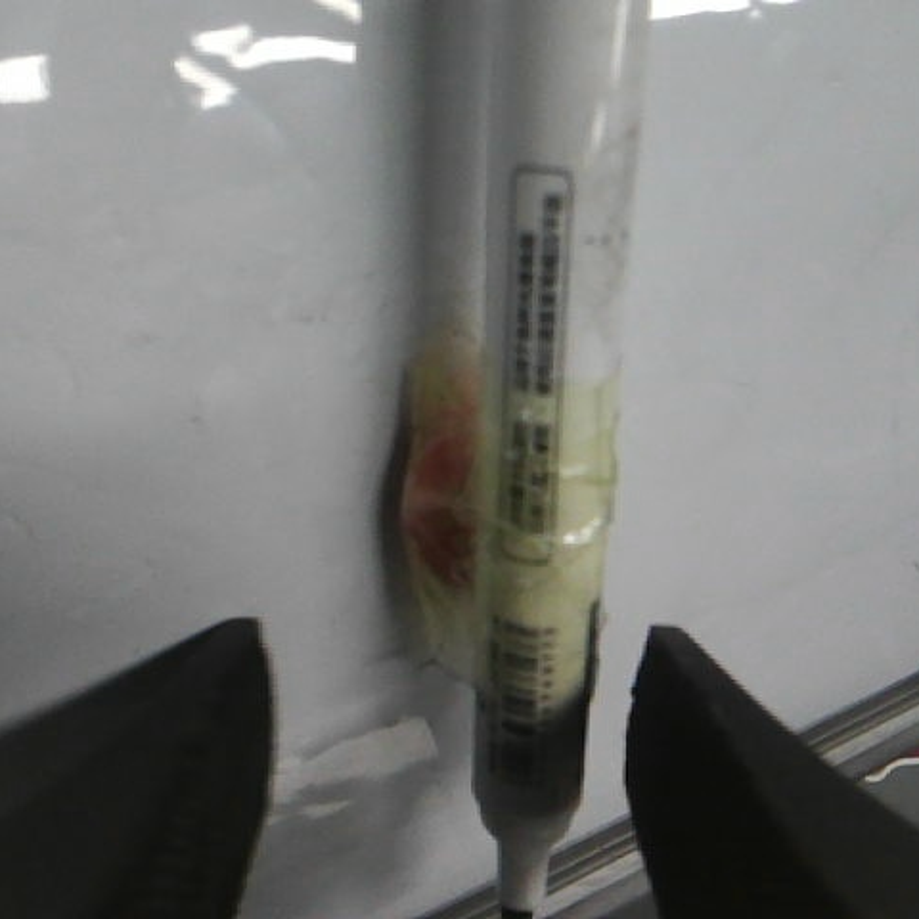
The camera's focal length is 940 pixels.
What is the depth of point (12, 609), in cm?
10.2
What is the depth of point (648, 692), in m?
0.107
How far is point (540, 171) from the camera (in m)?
0.090
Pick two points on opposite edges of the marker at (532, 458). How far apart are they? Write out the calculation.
Physical size ≈ 1.5 cm
Opposite edges: (480, 457), (614, 460)
Size in pixels = √((614 − 480)² + (460 − 457)²) = 134 px
